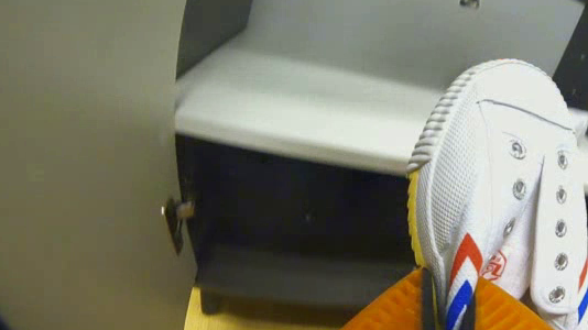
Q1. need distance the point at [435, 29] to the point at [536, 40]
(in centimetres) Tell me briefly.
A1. The straight-line distance between the point at [435, 29] and the point at [536, 40] is 20.0 centimeters.

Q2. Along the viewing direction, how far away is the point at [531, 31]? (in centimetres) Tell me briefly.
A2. The point at [531, 31] appears at a camera distance of 46.8 centimeters.

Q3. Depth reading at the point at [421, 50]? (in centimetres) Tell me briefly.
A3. Seen from the camera, the point at [421, 50] lies at a depth of 53.3 centimeters.

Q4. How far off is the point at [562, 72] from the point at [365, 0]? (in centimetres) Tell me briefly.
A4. As the crow flies, the point at [365, 0] to the point at [562, 72] is 43.4 centimeters.

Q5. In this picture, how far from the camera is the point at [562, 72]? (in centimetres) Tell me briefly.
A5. From where the picture was taken, the point at [562, 72] is about 52.1 centimeters away.

